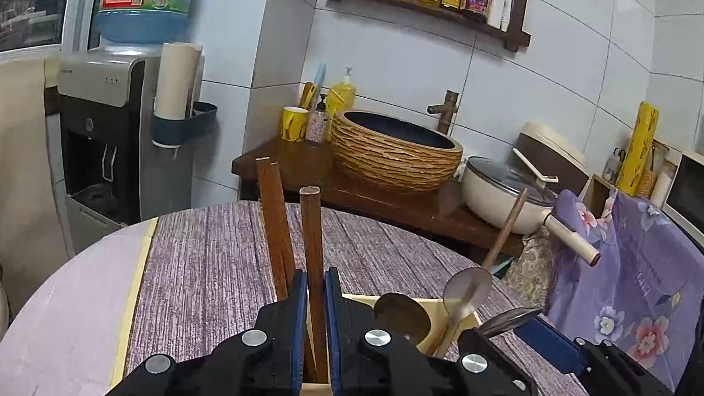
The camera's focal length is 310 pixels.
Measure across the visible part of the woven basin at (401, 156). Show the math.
Actual size ≈ 33.9 cm
Edge pixels: (330, 133), (452, 174)
Apparent size = √((452 − 330)² + (174 − 133)²) = 129 px
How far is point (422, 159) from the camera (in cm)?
70.6
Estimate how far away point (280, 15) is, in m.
0.776
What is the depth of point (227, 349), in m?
0.072
